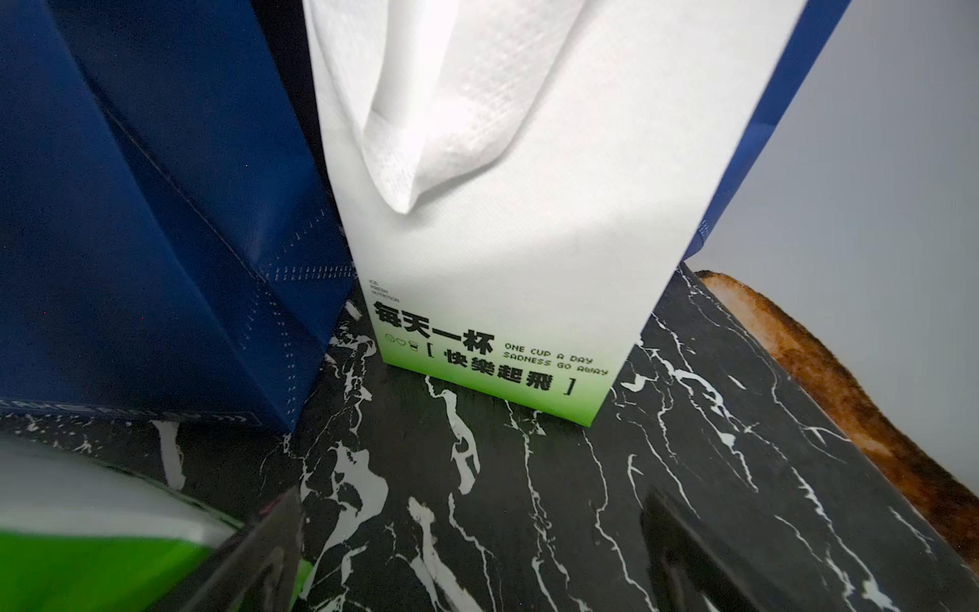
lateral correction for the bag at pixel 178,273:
Left.
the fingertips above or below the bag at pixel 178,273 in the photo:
Below.
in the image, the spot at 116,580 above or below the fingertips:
Below.
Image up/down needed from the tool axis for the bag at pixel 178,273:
Up.
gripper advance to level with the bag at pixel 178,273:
35 mm.
